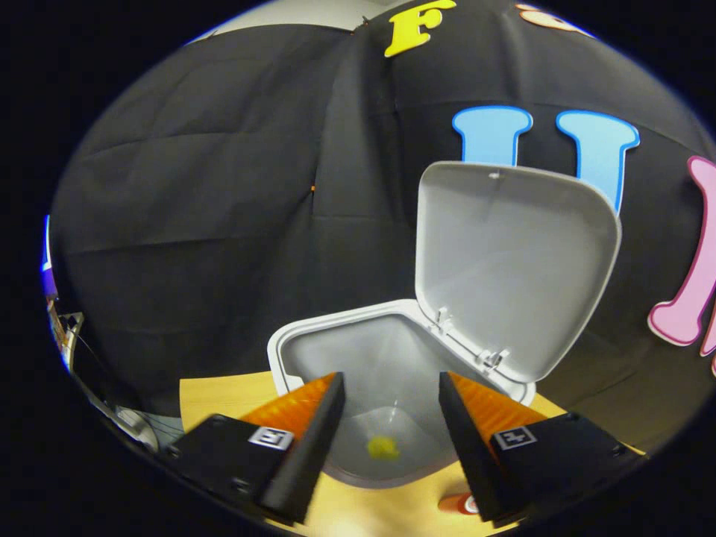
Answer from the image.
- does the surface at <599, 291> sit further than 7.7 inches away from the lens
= No.
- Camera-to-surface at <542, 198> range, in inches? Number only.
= 4.8
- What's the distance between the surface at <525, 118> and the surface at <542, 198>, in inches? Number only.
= 11.4
